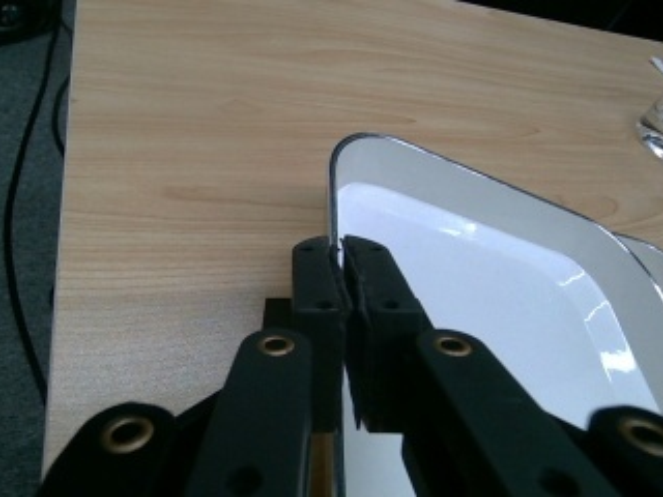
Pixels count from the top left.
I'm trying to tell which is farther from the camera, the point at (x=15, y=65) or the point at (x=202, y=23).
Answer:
point at (x=15, y=65)
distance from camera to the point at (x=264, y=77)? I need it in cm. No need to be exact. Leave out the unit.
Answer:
24
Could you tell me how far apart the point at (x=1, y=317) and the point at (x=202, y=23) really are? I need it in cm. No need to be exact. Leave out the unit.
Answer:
69
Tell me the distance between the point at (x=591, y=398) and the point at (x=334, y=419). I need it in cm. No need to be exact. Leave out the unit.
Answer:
15
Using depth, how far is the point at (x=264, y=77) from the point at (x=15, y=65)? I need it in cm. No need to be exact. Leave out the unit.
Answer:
116
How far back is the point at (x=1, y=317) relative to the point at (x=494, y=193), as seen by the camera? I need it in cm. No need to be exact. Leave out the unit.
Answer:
48
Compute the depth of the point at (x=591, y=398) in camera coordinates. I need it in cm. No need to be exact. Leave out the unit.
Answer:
19
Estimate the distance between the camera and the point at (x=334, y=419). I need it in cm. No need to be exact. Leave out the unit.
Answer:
8
